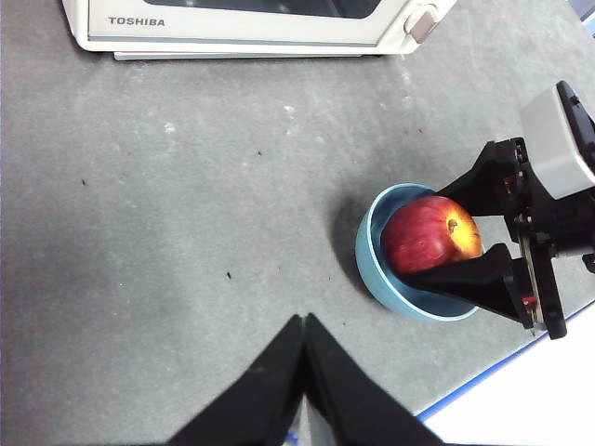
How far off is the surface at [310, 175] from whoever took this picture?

40.5 cm

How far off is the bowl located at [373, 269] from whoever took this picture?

33.6 cm

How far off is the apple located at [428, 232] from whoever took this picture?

33.1 cm

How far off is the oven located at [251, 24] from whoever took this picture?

37.2 cm

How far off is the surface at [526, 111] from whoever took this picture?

27.7 cm

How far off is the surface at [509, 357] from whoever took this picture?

41.3 cm

